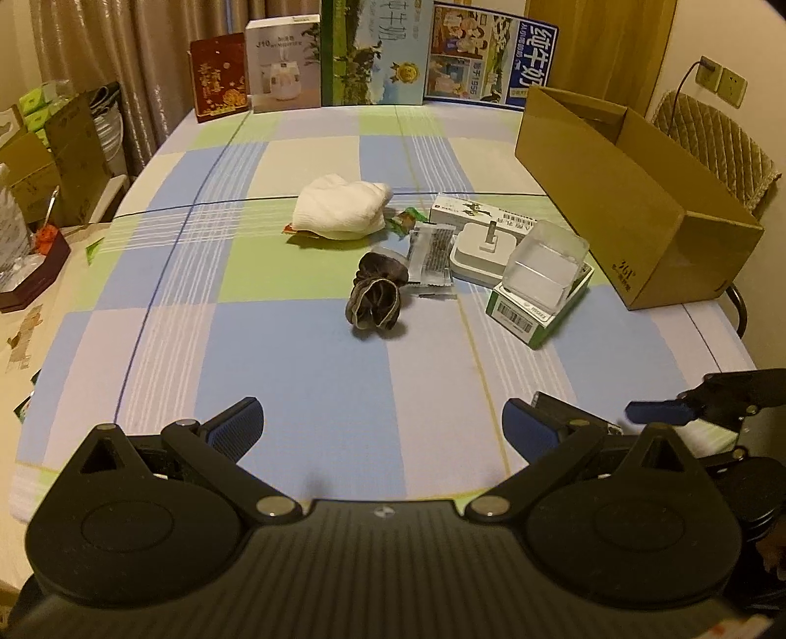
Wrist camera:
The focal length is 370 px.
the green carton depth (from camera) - 286 millimeters.
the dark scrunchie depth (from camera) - 270 millimeters.
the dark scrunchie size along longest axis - 62 millimeters.
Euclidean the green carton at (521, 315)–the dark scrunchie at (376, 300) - 119 millimeters.
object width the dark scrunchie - 36 millimeters.
